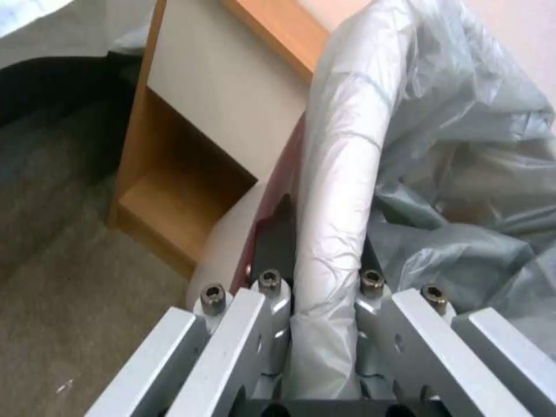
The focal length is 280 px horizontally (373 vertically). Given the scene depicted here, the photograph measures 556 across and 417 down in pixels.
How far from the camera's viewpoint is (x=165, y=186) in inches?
25.16

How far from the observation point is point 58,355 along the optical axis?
0.436m

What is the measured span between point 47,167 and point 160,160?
216mm

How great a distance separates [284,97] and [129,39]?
27.2 cm

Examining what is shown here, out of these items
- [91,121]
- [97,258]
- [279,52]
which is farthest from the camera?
[91,121]

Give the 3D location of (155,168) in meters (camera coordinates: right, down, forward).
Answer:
(-0.279, -0.067, 0.642)

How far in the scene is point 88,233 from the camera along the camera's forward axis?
551 millimetres

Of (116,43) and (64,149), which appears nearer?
(116,43)

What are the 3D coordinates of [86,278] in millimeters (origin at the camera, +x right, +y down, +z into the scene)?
(-349, 96, 510)

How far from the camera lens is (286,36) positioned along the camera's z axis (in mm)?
401

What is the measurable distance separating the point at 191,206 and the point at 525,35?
773mm

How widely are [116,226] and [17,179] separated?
0.592 feet

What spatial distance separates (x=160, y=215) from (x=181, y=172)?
124mm

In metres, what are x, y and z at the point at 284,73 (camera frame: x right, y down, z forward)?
(0.009, -0.138, 0.385)

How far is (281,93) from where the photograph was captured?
40.0 cm

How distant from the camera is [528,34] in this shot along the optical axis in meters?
0.592

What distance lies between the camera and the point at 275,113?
16.32 inches

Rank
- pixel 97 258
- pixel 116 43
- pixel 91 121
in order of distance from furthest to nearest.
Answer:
pixel 91 121 → pixel 97 258 → pixel 116 43

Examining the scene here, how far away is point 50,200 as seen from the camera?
54.2 cm

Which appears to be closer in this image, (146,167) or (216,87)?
(216,87)

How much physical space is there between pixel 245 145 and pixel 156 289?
0.300 m

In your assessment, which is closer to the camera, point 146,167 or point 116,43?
point 116,43

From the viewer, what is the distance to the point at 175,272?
60.2 centimetres
